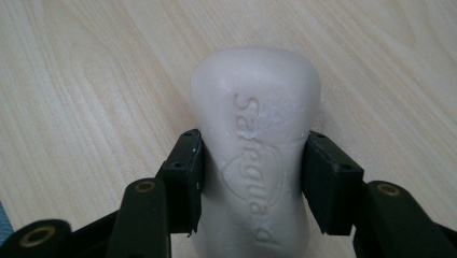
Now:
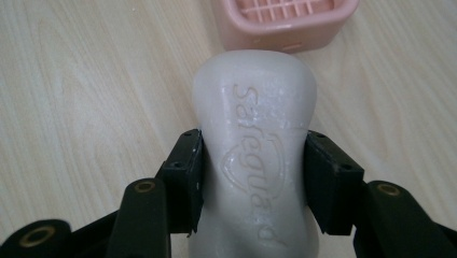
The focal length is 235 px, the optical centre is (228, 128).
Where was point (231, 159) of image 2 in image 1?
moved
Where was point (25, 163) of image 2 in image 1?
[10, 91]
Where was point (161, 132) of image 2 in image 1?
[155, 44]
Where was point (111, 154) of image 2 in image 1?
[103, 71]
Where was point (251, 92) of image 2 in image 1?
moved
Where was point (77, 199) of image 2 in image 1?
[69, 122]
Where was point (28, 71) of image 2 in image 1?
out of view
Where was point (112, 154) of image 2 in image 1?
[104, 71]
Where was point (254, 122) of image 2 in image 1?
moved
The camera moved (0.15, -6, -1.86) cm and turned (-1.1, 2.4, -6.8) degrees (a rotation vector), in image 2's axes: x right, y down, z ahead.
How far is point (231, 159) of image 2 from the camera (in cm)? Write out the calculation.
Same point in image 1: it moved, so can't triangulate
Depth by eye ~ 7.5 cm
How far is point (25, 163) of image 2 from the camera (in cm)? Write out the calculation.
Same point in image 1: (10, 91)
Lens distortion: small
Corrected for the turn = (10, 91) rotated by (1.1, -2.4, 6.8) degrees = (-3, 57)
Parallax in y = 57 - 163 = -106 px
Pixels from centre = 57 - 128 = -71 px
Depth = (focal length * move down - pixels from centre * move ahead) / parallax = (235 * (-6) - (-71) * (-1.86)) / (-106) = (-1410 - 132.06) / (-106) = -1542.06 / (-106) = 14.5 cm
